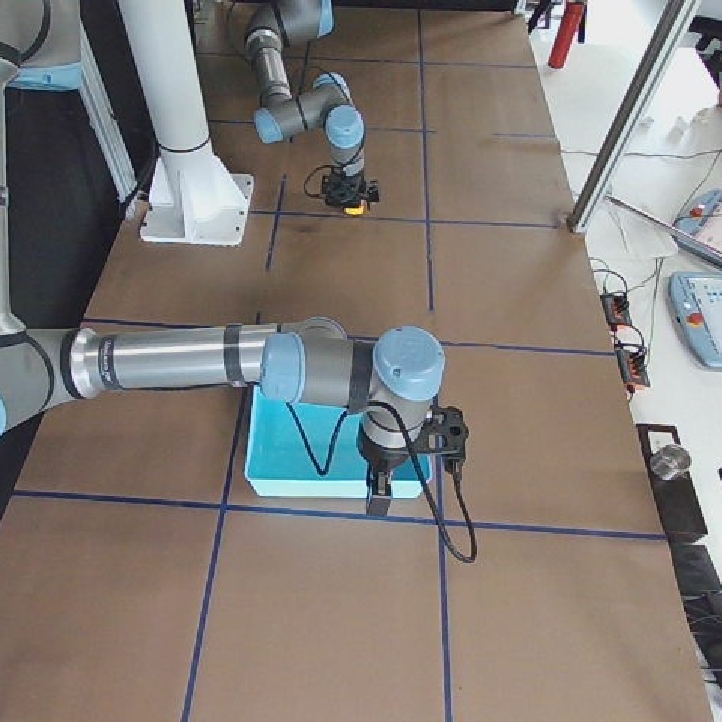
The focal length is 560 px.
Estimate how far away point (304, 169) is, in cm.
158.6
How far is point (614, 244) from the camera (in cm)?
156.4
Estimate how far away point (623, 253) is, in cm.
154.8
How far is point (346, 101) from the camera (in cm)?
121.8
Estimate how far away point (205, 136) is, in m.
1.279
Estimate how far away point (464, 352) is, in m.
1.220
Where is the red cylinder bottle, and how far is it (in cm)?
(564, 36), 203.0 cm
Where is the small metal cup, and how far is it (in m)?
(670, 461), 1.086 m
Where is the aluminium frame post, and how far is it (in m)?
(674, 23), 1.019 m
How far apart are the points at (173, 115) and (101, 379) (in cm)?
73.2
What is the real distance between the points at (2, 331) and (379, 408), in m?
0.412
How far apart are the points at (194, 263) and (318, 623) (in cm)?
86.8
